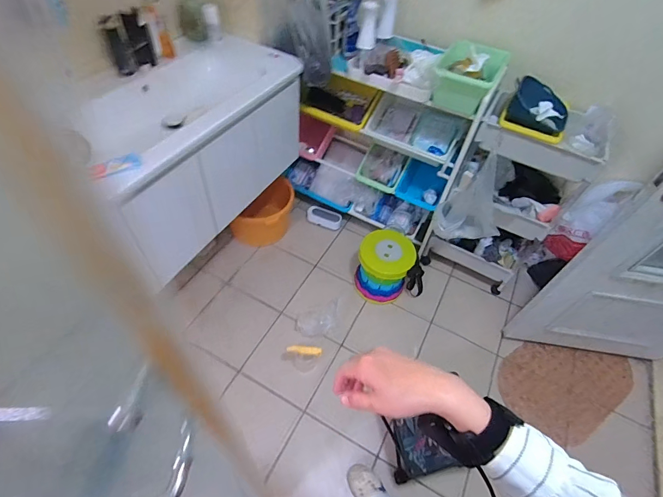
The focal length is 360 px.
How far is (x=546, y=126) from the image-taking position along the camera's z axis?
1.181 m

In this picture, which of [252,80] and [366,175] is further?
[366,175]

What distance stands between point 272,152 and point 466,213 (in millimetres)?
824

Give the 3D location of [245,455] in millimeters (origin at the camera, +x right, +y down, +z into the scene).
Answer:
(-304, 735, 1263)

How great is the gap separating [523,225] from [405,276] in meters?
0.523

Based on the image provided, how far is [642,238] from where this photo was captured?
109.3 cm

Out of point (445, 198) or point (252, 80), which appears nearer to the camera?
point (252, 80)

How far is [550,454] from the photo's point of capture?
0.326m

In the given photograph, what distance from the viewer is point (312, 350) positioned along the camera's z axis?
4.506 feet

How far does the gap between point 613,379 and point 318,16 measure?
1.845 m

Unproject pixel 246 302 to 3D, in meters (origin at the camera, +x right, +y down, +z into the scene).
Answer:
(-0.388, 0.247, 1.621)

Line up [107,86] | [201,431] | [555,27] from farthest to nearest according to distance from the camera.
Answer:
[555,27], [201,431], [107,86]

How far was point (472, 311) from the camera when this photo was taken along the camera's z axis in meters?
1.670

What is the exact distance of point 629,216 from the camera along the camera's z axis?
1052mm

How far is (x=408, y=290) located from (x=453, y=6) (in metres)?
1.190

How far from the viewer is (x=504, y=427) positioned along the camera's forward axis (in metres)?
0.341

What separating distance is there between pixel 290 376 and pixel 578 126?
1501 mm

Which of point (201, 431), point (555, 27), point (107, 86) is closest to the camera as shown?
point (107, 86)

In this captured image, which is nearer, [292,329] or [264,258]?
[292,329]

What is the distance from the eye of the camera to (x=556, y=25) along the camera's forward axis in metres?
1.400

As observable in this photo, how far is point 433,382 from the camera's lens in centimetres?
35.6

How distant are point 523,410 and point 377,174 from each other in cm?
113.9

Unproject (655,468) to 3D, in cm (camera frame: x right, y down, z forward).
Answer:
(120.0, 81.8, 132.1)
